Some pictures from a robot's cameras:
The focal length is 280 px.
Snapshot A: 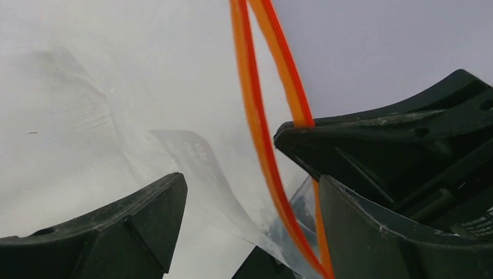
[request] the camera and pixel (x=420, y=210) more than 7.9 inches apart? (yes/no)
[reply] No.
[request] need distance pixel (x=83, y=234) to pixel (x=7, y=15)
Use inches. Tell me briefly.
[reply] I'd say 12.5 inches.
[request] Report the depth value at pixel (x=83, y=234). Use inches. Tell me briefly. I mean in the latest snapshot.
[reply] Around 2.8 inches.
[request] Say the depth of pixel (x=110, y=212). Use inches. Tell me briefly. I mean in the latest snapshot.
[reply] Estimated at 3.6 inches.
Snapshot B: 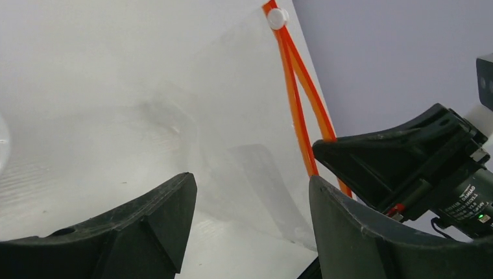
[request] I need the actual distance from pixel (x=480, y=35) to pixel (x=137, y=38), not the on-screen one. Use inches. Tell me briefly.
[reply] Roughly 26.1 inches.
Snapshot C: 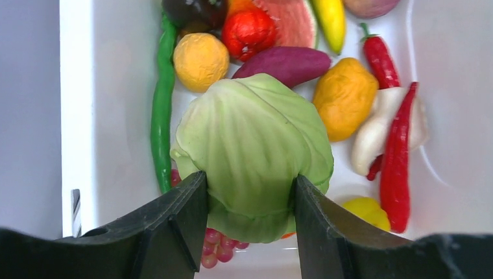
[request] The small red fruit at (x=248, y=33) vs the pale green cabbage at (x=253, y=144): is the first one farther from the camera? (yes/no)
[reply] Yes.
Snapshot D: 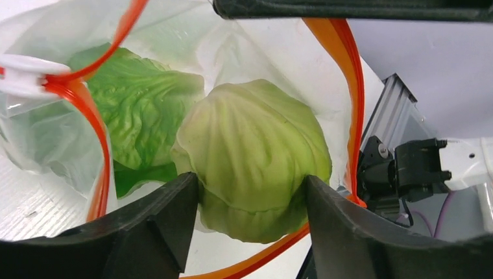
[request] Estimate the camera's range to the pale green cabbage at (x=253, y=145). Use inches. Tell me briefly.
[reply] About 5.1 inches from the camera.
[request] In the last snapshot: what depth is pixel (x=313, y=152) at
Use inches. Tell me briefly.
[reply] About 5.4 inches.
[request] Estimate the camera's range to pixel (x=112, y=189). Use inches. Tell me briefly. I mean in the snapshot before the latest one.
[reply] 8.3 inches or so.
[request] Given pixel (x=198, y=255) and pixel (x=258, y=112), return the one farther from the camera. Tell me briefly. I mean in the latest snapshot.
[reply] Probably pixel (x=198, y=255).
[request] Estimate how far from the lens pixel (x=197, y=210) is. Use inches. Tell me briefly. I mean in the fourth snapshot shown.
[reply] It's 5.5 inches away.
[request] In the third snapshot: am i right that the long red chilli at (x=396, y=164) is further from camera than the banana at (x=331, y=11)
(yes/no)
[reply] No.
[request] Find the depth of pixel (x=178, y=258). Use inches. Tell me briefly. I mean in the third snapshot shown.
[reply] Its depth is about 3.7 inches.
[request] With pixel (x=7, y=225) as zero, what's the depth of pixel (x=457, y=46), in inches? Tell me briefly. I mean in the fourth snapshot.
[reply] Pixel (x=457, y=46) sits 11.3 inches further back.
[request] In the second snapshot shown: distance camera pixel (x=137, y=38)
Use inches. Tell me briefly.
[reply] 17.7 inches.
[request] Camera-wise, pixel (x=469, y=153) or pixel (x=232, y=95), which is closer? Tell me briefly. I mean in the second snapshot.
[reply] Pixel (x=469, y=153), by the look of it.
